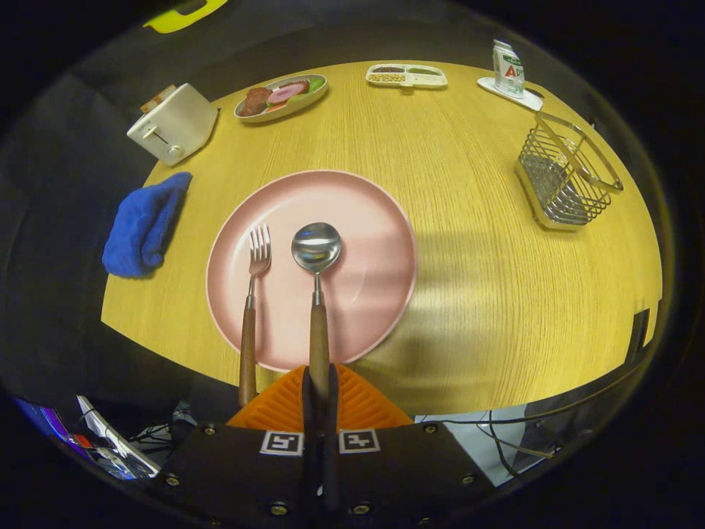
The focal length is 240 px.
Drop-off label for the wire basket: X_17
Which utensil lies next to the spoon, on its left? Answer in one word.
Fork
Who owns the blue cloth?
I can't tell from the photo who owns it.
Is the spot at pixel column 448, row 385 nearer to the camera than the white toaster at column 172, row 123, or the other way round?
Pretty sure it's the spot at pixel column 448, row 385.
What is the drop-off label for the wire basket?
X_17
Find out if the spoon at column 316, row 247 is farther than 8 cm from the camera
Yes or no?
Yes
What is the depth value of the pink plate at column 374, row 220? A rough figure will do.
Around 21 cm.
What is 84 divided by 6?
14
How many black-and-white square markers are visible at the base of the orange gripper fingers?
Two markers
